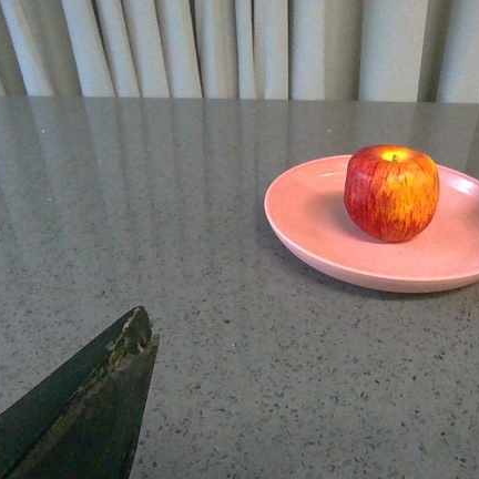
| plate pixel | x=312, y=225 |
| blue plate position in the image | Not visible |
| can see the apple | Yes |
